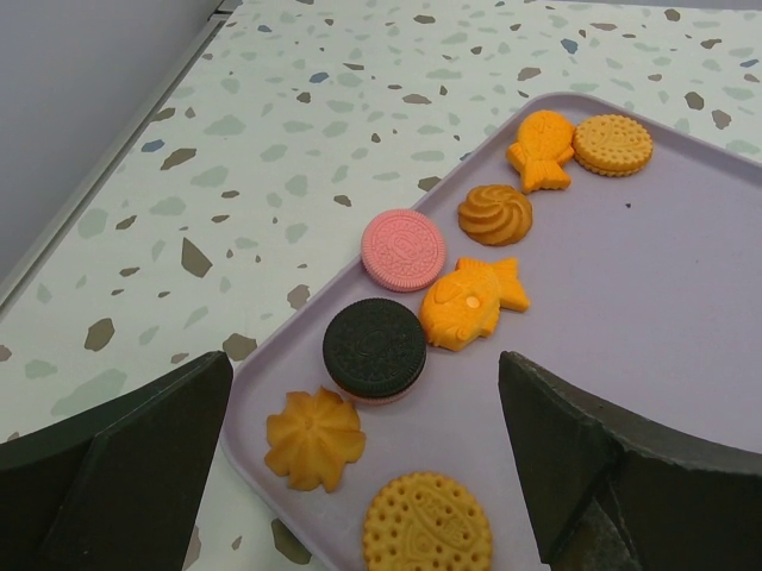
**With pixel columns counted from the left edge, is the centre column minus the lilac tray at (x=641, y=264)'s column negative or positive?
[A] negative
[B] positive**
[A]

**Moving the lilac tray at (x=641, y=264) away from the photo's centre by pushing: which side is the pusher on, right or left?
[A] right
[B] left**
[B]

